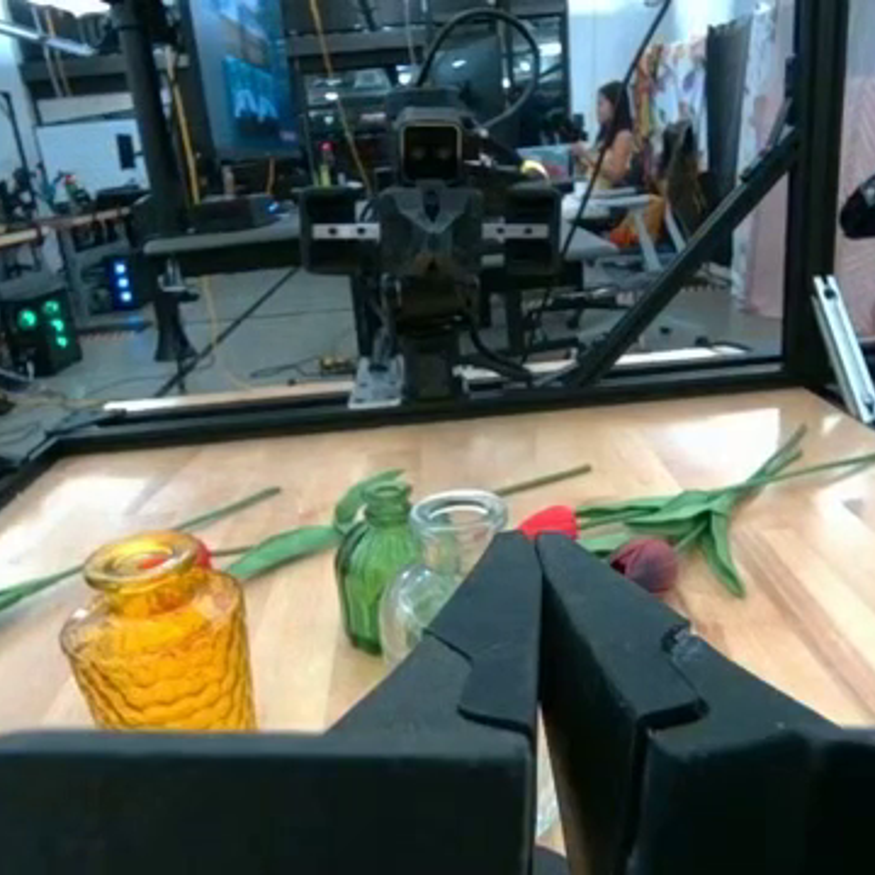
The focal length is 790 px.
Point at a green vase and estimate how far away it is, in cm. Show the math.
Position in the image: (382, 548)
Edge pixels: (346, 632), (407, 487)
Size in the image = sqrt((407 - 346)^2 + (632 - 487)^2) = 157 px
Real size ≈ 8.4 cm
Depth = focal length * real size / size in the image = 790 * 8.4 / 157 = 42.3 cm
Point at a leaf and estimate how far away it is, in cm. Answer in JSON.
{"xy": [285, 548], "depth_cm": 51.1}
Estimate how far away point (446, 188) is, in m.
0.571
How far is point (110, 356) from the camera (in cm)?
496.6
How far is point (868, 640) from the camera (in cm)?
38.6
